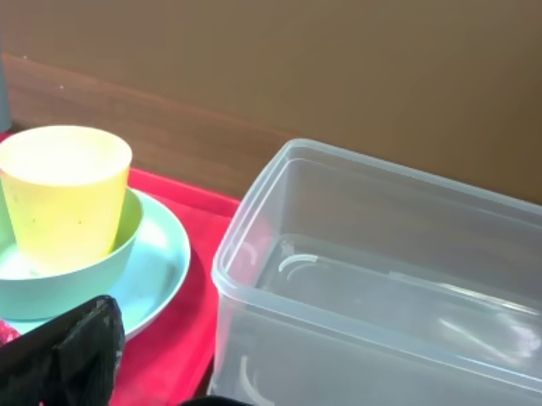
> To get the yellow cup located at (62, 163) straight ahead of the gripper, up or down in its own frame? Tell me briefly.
You'd move down.
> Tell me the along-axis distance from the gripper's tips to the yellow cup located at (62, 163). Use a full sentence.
Along the tool axis, the yellow cup sits beyond the tool tip by 17.8 cm.
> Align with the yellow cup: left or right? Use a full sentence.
To center on the yellow cup, the arm must translate left.
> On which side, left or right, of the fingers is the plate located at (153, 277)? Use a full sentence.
Aligning the TCP with the plate requires a shift to the left.
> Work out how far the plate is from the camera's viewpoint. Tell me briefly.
The depth of the plate is 32.0 cm.
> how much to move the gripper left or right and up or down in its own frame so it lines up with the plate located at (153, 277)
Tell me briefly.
You'd move 13.3 cm to the left and 14.2 cm down.
